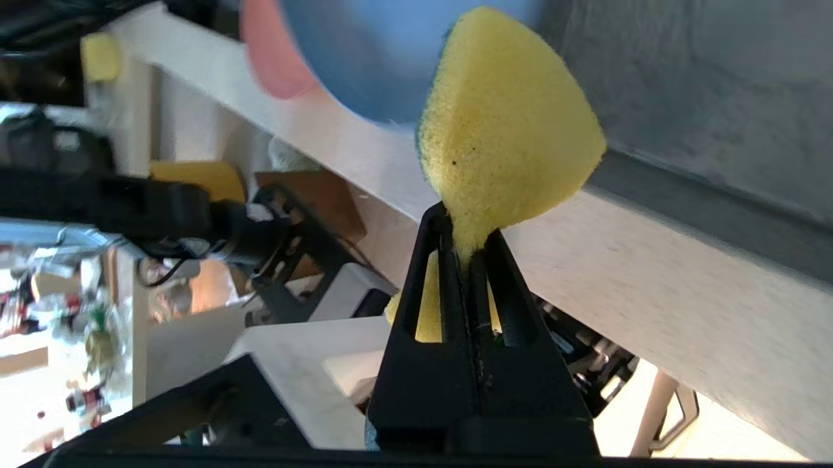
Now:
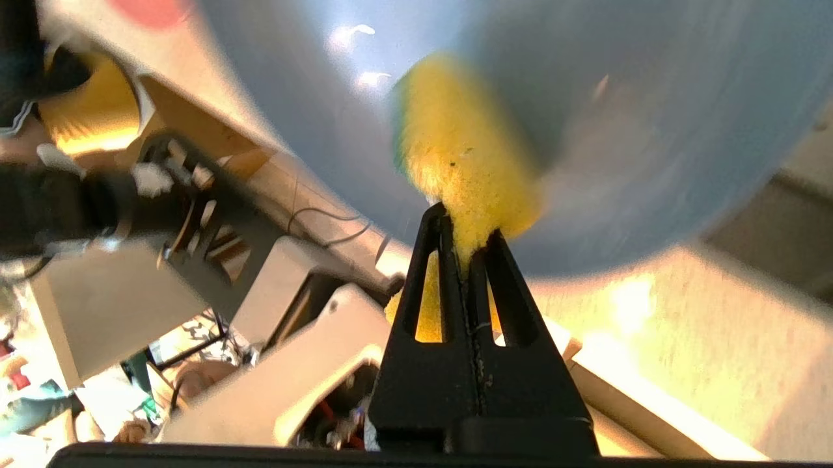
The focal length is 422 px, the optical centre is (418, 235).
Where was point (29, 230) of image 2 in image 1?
[174, 225]
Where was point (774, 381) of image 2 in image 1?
[770, 347]
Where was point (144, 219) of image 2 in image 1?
[247, 240]
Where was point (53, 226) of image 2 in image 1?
[190, 226]
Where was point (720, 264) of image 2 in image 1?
[702, 237]
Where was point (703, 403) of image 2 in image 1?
[711, 381]
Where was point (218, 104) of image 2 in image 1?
[317, 153]
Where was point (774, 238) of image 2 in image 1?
[769, 237]
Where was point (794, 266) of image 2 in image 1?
[781, 251]
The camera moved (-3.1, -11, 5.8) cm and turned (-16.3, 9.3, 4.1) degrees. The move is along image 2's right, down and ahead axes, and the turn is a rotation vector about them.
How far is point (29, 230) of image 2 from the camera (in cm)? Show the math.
Match in image 1: (174, 225)
Lens distortion: small
Without the rotation = (174, 225) rotated by (16.3, -9.3, -4.1) degrees = (52, 115)
Shift in y = 115 - 230 = -115 px
Pixels from centre = 115 - 235 = -120 px
Depth = (focal length * move down - pixels from centre * move ahead) / shift = (422 * (-11) - (-120) * 5.8) / (-115) = (-4642 - (-696)) / (-115) = -3946 / (-115) = 34.3 cm
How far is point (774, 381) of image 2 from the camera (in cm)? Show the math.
Match in image 1: (770, 347)
Lens distortion: small
Without the rotation = (770, 347) rotated by (16.3, -9.3, -4.1) degrees = (662, 199)
Shift in y = 199 - 381 = -182 px
Pixels from centre = 199 - 235 = -36 px
Depth = (focal length * move down - pixels from centre * move ahead) / shift = (422 * (-11) - (-36) * 5.8) / (-182) = (-4642 - (-208.8)) / (-182) = -4433.2 / (-182) = 24.4 cm
